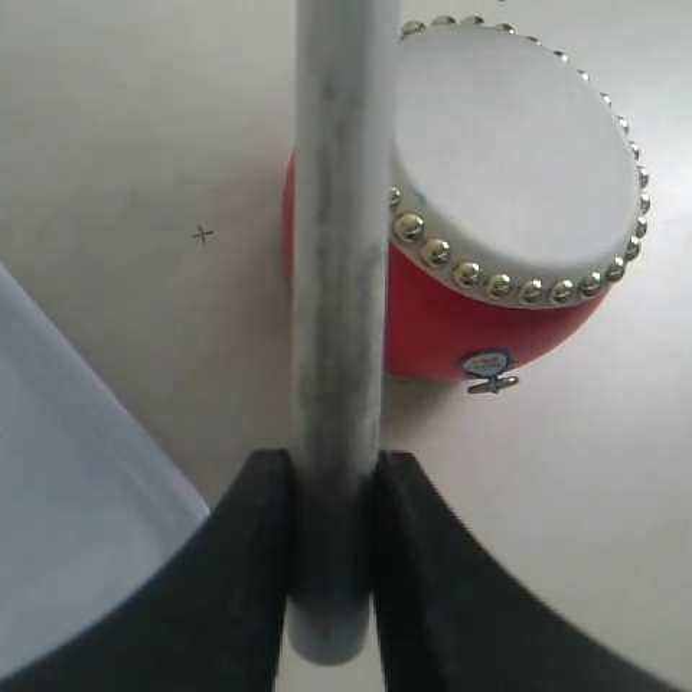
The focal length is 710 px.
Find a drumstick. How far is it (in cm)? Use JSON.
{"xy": [345, 36], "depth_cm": 9.2}
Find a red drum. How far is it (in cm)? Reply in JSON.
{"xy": [518, 205], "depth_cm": 24.2}
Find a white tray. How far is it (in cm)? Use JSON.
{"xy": [28, 503], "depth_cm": 25.3}
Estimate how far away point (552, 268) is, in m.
0.24
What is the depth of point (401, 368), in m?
0.29
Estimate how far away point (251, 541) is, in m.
0.09
